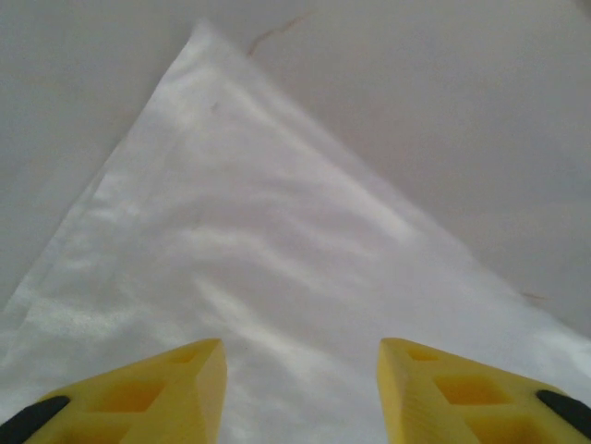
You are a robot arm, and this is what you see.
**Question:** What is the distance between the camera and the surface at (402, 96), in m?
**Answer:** 0.233m from the camera.

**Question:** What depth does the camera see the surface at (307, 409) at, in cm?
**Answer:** It's about 18.8cm away.

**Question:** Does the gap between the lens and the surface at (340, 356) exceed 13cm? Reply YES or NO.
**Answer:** YES

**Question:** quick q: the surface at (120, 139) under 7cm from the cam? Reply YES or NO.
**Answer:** NO

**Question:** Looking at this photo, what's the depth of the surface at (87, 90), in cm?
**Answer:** 15.8cm from the camera.

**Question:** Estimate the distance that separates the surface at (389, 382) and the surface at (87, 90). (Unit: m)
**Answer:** approx 0.166m

